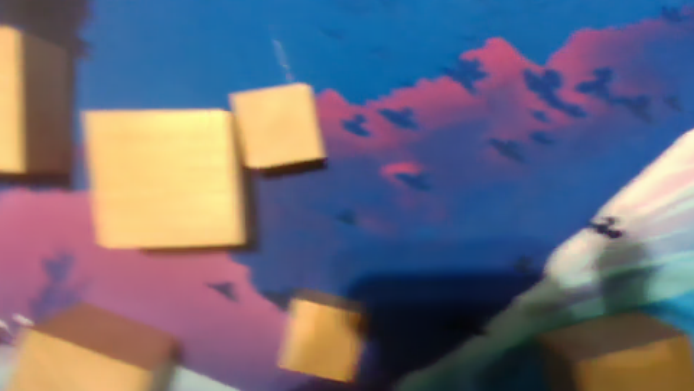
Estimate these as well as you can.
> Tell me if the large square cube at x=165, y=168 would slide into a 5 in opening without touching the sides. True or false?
true
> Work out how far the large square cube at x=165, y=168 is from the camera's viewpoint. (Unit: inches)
9.3
